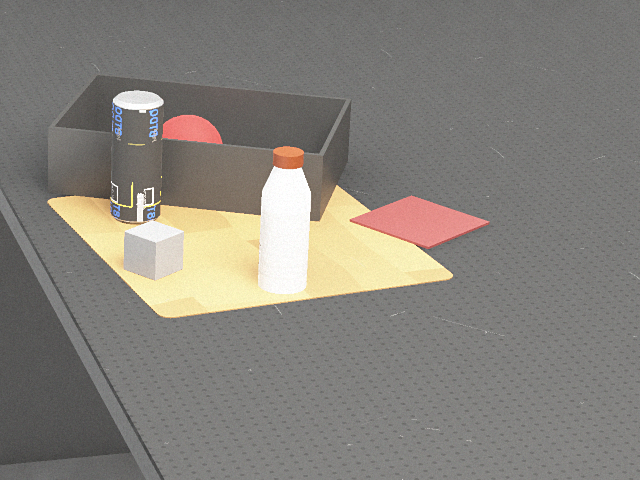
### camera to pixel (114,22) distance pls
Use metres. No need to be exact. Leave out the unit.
3.3

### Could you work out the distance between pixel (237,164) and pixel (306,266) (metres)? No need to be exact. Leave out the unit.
0.2

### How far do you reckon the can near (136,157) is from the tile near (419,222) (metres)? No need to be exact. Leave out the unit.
0.3

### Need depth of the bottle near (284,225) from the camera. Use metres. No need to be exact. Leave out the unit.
2.4

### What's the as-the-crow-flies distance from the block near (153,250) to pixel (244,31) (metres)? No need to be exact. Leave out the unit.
0.9

